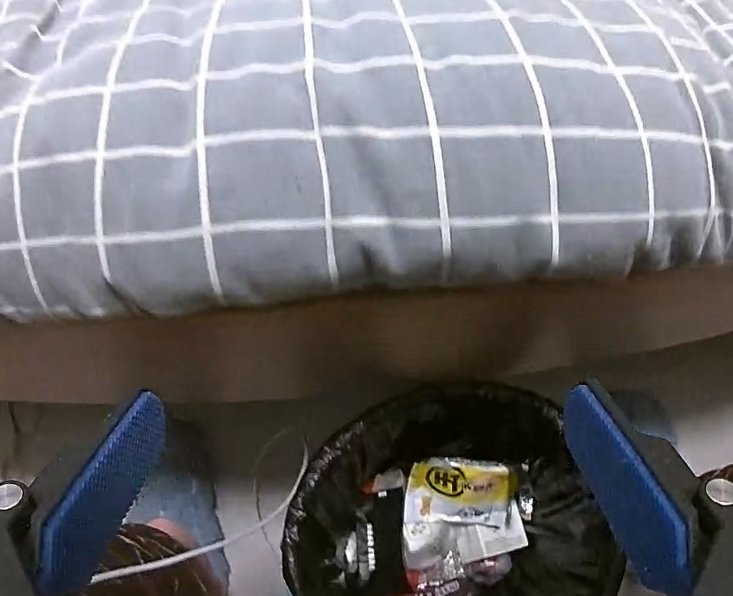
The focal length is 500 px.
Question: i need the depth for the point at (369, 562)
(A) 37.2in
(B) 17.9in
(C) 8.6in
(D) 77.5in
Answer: B

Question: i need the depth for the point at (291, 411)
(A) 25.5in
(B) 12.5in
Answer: A

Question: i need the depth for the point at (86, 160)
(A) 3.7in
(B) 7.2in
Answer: B

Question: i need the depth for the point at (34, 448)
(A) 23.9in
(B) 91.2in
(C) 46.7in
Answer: A

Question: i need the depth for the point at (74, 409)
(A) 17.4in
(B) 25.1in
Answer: B

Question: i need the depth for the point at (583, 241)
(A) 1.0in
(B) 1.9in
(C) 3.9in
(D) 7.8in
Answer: D

